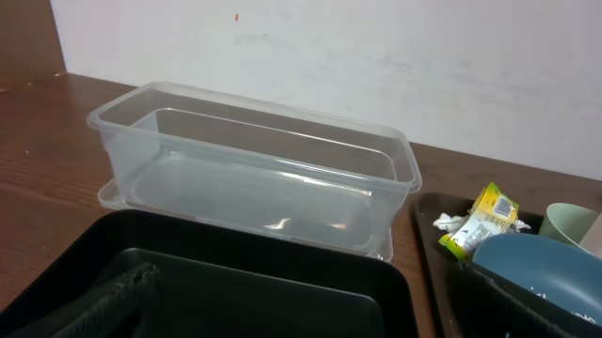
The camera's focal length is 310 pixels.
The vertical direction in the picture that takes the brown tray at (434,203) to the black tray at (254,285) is down.
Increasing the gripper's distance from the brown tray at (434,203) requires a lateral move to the left.
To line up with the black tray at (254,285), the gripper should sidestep left.
